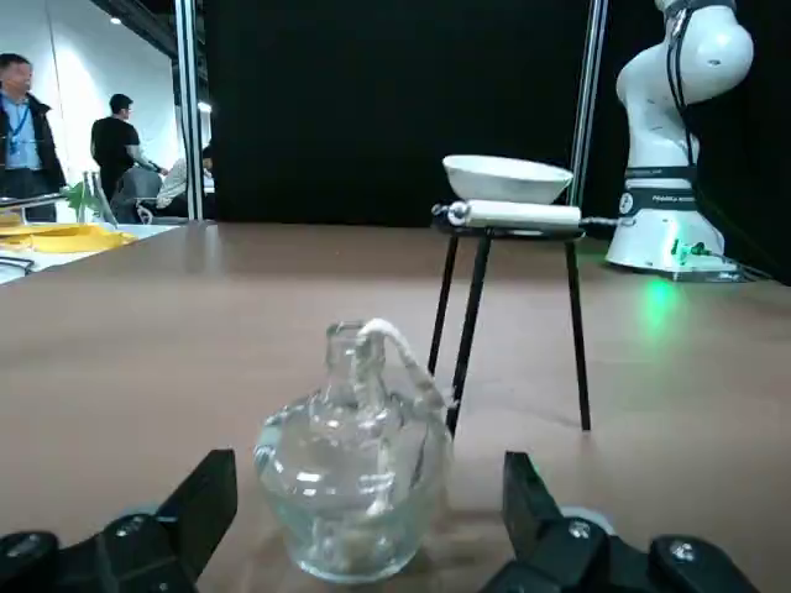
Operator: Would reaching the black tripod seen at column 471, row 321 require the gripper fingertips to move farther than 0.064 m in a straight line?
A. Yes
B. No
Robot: A
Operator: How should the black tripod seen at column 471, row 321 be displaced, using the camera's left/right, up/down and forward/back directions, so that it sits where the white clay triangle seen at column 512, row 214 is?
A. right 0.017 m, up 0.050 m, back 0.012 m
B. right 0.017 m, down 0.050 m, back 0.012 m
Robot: A
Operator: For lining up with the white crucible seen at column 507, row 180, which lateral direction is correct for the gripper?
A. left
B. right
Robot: B
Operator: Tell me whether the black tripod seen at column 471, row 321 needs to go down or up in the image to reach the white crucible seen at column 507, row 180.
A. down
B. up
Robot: B
